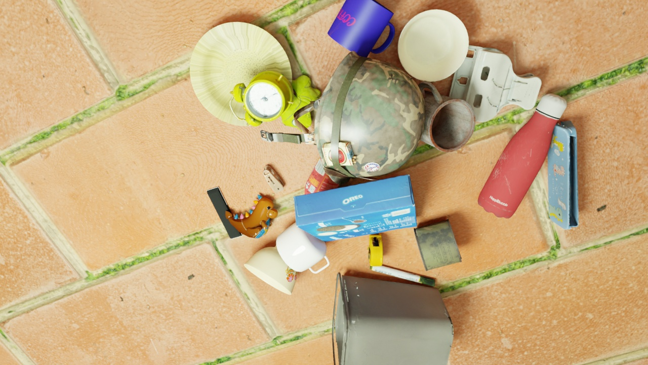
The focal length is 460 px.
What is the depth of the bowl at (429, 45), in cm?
79.1
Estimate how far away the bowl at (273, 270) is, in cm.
99.1
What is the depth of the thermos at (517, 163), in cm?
85.6
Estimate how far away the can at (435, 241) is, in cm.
93.8
